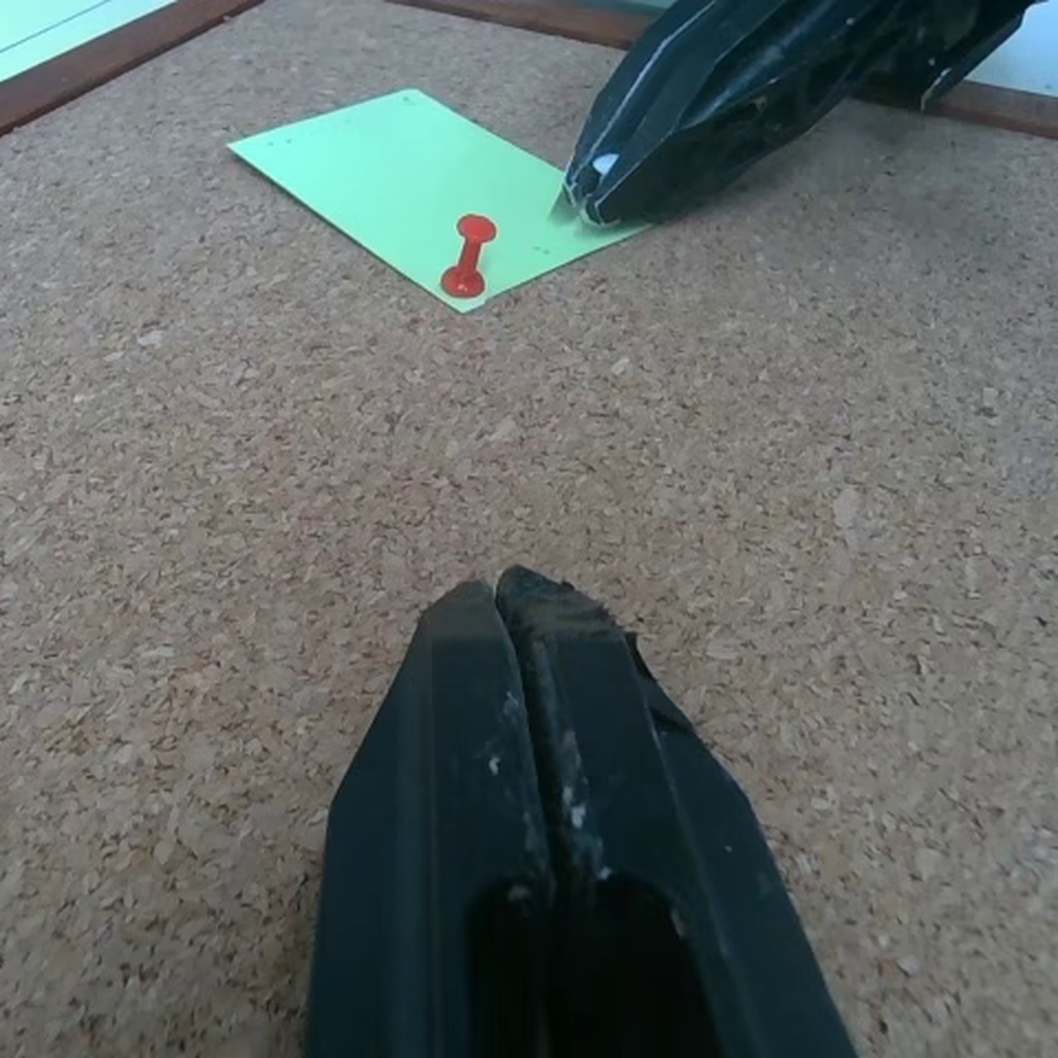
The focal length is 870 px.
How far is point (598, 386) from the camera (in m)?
0.136
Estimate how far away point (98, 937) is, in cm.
8.2
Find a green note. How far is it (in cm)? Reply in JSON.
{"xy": [395, 166], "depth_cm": 18.1}
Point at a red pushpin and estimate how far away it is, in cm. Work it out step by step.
Position in the image: (463, 281)
Edge pixels: (461, 295), (476, 218)
Span in the image = √((476 − 461)² + (295 − 218)²) = 78 px
True span ≈ 1.3 cm
Distance from the camera = focal length × true span ÷ span in the image = 870 × 1.3 ÷ 78 = 14.5 cm
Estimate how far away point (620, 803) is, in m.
0.063
